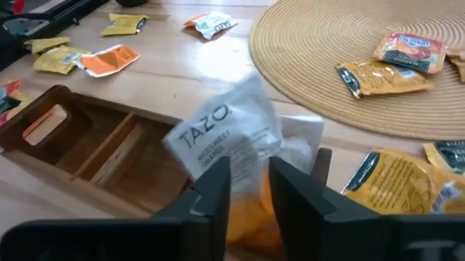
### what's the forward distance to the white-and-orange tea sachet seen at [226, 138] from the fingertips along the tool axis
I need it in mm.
Approximately 9mm.

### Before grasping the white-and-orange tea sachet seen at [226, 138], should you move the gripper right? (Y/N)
N.

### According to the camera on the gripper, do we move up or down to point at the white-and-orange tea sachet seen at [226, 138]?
Up.

